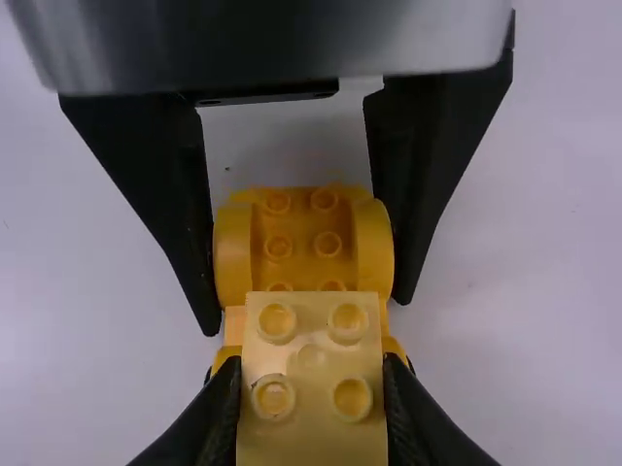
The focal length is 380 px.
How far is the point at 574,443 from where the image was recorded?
121mm

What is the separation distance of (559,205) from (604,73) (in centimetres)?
8.0

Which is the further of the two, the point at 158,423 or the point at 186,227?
the point at 158,423

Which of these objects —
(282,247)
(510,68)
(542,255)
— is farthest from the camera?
(542,255)

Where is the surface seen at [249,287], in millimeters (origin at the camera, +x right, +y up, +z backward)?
(-19, -15, -113)

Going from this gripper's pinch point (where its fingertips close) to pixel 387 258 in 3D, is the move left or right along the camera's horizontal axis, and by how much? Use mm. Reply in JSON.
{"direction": "right", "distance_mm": 22}

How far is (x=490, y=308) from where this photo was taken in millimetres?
138

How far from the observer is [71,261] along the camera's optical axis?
14.8cm

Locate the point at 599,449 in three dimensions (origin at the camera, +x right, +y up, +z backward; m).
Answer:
(0.091, -0.068, -0.120)

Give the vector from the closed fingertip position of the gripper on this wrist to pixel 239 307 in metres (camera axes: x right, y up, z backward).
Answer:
(-0.023, 0.014, -0.021)

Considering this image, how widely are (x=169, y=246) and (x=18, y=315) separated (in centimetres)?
8.4

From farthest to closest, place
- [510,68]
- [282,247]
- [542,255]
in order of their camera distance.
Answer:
1. [542,255]
2. [282,247]
3. [510,68]

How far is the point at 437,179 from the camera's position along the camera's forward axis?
10.5 centimetres

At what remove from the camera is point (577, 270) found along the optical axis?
0.468 ft

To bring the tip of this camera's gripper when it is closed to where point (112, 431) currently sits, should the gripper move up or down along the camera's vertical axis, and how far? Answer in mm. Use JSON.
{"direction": "down", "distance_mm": 30}

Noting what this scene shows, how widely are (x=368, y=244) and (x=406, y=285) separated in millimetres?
25

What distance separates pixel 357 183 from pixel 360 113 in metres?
0.036

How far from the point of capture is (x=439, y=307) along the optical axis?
0.138m

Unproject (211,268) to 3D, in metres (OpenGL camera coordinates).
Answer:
(-0.031, -0.009, -0.116)

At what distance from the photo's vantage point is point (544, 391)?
0.417 ft

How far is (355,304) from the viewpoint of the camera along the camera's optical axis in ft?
0.302

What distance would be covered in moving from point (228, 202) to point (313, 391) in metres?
0.068

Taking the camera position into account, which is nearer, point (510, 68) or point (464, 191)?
point (510, 68)

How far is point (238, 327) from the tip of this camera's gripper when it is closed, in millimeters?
29

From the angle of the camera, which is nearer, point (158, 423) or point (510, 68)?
point (510, 68)

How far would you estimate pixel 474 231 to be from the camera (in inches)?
5.89
